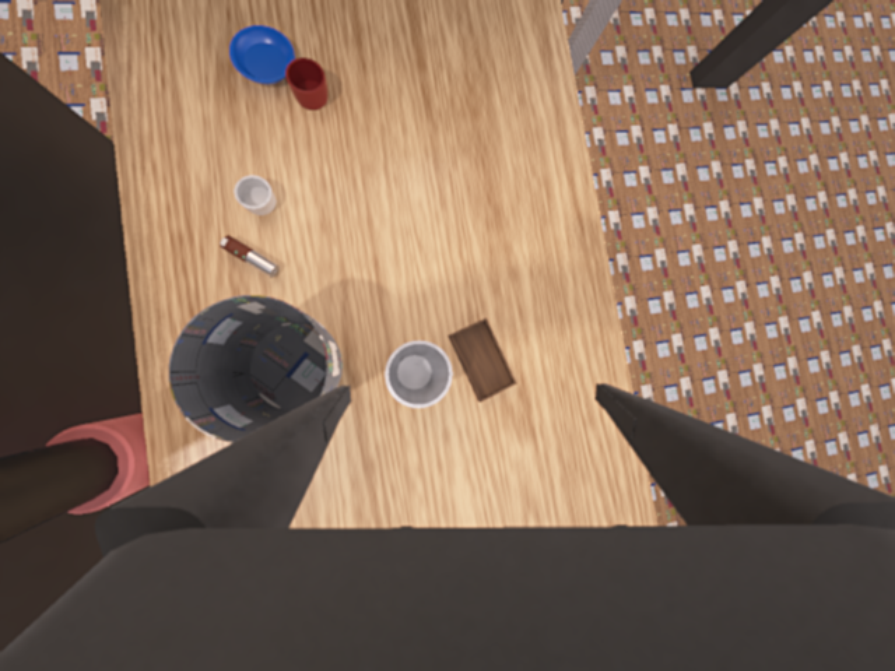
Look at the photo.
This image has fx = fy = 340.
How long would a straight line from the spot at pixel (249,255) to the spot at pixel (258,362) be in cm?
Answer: 13 cm.
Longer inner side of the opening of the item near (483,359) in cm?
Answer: 9 cm.
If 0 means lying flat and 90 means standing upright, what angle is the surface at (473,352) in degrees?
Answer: 0°.
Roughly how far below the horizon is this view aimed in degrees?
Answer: 80°.
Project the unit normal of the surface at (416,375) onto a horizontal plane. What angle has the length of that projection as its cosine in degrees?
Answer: 90°.
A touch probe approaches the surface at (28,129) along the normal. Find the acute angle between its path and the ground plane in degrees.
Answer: 0°.
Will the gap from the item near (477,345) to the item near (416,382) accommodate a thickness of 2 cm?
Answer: Yep.
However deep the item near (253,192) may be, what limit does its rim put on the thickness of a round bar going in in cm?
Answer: 3 cm.
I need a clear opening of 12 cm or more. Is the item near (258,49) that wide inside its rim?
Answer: Nope.
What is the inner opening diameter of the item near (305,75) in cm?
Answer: 4 cm.
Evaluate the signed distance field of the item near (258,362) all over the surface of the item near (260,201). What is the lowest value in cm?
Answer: 13 cm.
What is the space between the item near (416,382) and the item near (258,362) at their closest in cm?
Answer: 5 cm.
